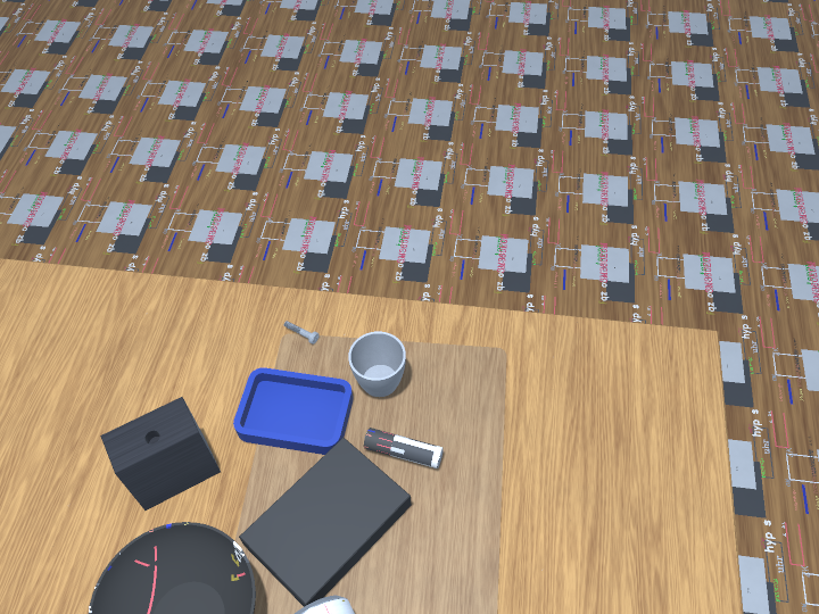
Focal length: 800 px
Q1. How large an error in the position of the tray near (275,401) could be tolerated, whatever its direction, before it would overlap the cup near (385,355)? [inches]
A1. 0.3 inches

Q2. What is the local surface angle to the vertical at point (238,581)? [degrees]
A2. 38°

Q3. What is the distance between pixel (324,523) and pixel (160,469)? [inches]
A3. 5.3 inches

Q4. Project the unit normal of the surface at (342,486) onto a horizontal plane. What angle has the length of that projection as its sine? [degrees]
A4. 0°

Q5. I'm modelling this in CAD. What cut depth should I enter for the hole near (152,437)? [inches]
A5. 0.4 inches

